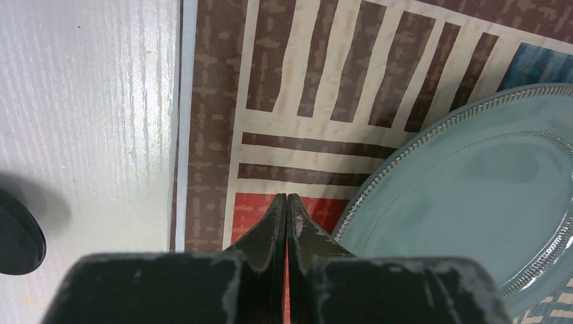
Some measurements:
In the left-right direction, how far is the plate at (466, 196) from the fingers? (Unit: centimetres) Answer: 11.4 to the right
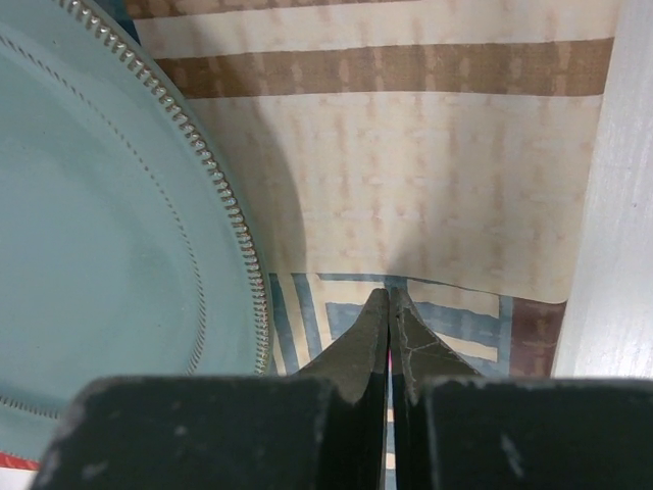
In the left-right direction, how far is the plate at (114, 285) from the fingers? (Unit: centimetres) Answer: 10.1 to the left
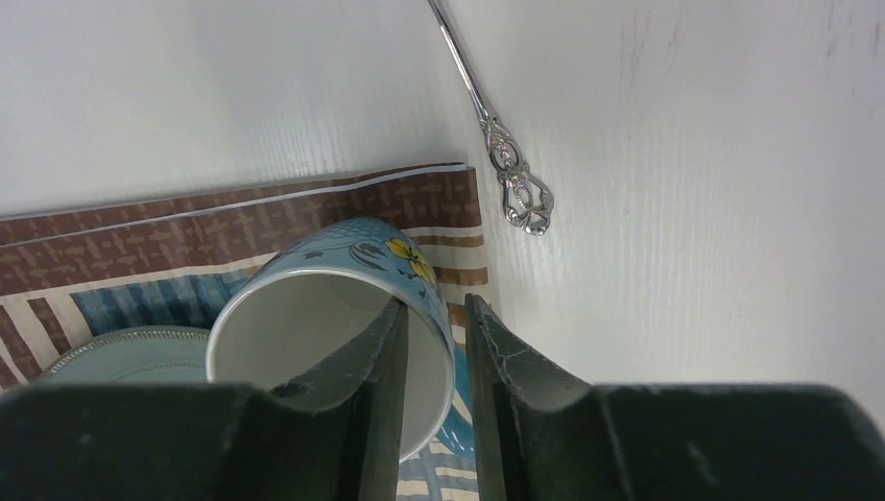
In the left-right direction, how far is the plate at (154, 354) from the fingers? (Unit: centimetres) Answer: 15.5 to the left
